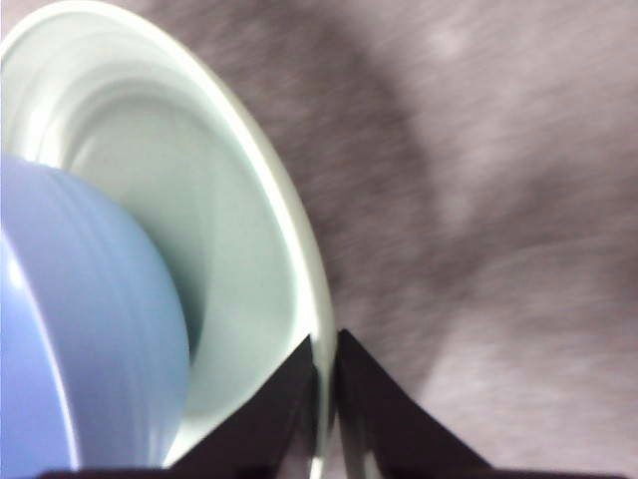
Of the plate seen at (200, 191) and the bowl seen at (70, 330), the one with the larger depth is the plate.
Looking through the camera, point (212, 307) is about 0.15 meters away.
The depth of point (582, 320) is 0.11 meters.
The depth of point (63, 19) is 0.13 meters.
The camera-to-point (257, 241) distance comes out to 0.13 meters.
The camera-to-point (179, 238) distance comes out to 0.15 meters.
